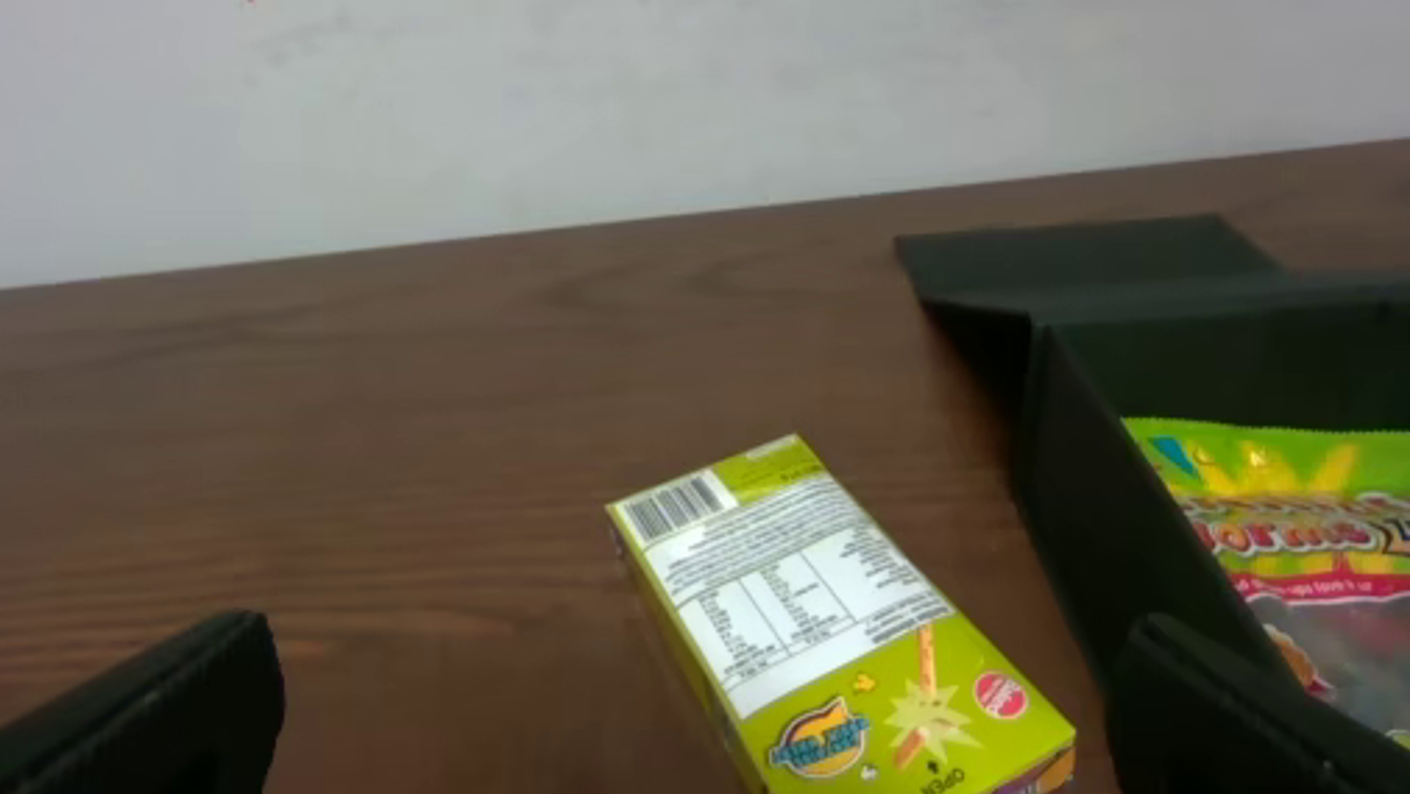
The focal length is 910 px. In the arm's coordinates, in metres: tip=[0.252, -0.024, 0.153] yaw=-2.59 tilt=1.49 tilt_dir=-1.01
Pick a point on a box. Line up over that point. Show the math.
Box: at (893, 734)
Spot straight below the gripper: below the picture
Error right in the picture: about 0.046 m
Error up in the picture: about 0.089 m
Picture right, in the arm's axes = (cos(yaw), sin(yaw)) = (cos(-2.59), sin(-2.59)) = (-0.852, -0.524)
Picture up, in the arm's axes = (-sin(yaw), cos(yaw)) = (0.524, -0.852)
Move = error right * picture right + error up * picture up = 0.046 * (-0.852, -0.524) + 0.089 * (0.524, -0.852) = (0.007, -0.100) m
Target = tip + move = (0.252, -0.024) + (0.007, -0.100) = (0.259, -0.124) m
Distance to move = sqrt(0.007^2 + (-0.100)^2) = 0.100 m
Lined up already (within 0.02 m)? 0.100 >= 0.02, so no
